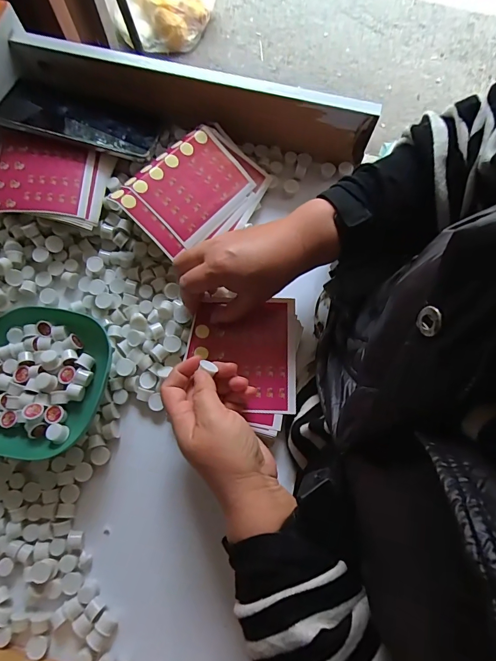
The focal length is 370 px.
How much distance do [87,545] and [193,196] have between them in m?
0.354

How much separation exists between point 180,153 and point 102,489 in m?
0.347

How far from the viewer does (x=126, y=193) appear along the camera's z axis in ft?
1.204

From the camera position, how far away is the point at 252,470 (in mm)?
263

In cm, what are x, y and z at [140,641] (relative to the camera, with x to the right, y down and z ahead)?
(-9.5, 27.5, 31.8)

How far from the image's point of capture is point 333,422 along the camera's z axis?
29.9 cm

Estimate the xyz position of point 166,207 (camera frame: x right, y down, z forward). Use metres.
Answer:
(-0.083, -0.123, 0.375)

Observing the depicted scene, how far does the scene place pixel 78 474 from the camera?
0.346 metres

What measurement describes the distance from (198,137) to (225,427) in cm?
30.8

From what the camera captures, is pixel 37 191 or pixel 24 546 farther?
pixel 37 191

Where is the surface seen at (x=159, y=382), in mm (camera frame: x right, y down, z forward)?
(-90, 53, 371)

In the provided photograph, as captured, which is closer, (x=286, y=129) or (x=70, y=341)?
(x=70, y=341)

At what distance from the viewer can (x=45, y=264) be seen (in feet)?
1.311

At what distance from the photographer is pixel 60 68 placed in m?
0.399

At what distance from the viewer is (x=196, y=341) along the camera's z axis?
0.366 meters

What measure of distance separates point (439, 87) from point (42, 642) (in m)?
1.593

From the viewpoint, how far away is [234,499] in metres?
0.257

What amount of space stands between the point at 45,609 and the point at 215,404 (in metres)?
0.247

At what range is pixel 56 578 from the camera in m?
0.324

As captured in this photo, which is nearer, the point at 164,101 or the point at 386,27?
the point at 164,101

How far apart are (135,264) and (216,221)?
0.326ft

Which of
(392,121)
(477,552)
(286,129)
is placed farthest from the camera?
(392,121)

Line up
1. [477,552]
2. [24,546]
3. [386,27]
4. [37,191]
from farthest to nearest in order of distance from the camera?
[386,27] → [37,191] → [24,546] → [477,552]
